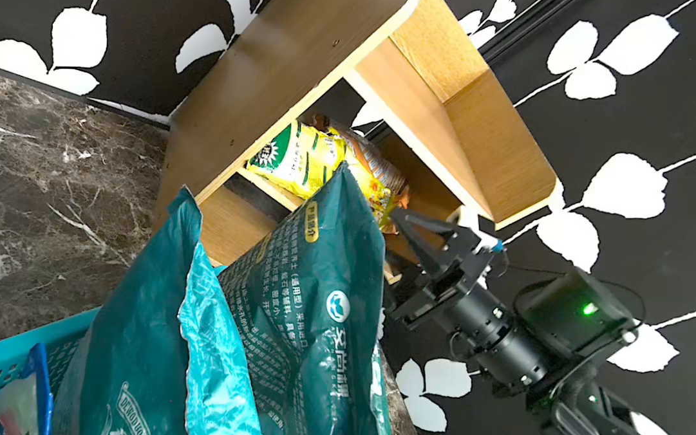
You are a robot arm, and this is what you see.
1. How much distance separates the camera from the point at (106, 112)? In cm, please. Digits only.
56.0
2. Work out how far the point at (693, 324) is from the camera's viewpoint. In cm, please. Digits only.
78.4
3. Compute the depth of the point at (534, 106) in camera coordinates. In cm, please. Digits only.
91.6
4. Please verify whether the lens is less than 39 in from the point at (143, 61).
yes
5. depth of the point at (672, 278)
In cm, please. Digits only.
80.1
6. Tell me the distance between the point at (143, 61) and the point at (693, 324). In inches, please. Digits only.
35.0
